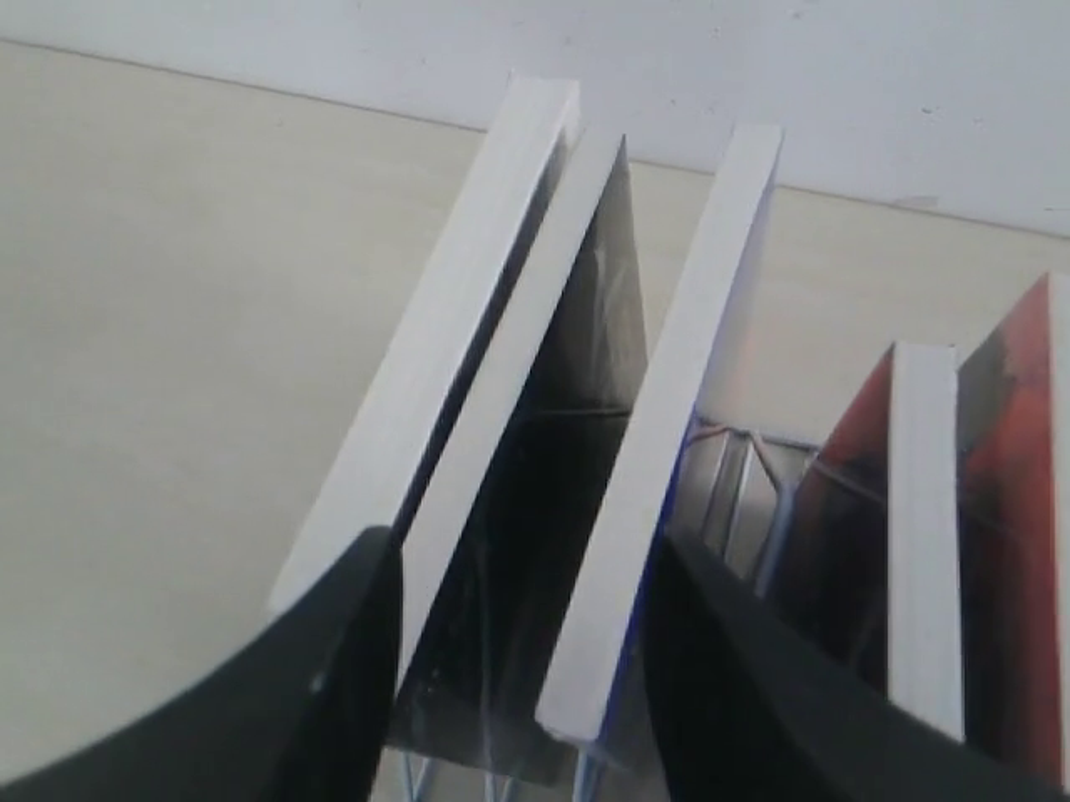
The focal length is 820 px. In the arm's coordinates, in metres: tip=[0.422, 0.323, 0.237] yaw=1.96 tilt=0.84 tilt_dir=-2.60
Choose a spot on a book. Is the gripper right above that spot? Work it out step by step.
Book: at (395, 438)
Spot straight below the gripper: (553, 622)
Gap right in the picture ~ -0.032 m
Gap up in the picture ~ 0.036 m
Picture right, in the arm's axes = (cos(yaw), sin(yaw)) = (cos(1.96), sin(1.96)) = (-0.379, 0.925)
Picture up, in the arm's axes = (-sin(yaw), cos(yaw)) = (-0.925, -0.379)
Move = gap right * picture right + gap up * picture up = -0.032 * (-0.379, 0.925) + 0.036 * (-0.925, -0.379) = (-0.021, -0.043) m
Target = tip + move = (0.422, 0.323) + (-0.021, -0.043) = (0.401, 0.280) m
Distance to move = sqrt((-0.021)**2 + (-0.043)**2) = 0.048 m
Lined up (within 0.02 m)? 0.048 >= 0.02, so no
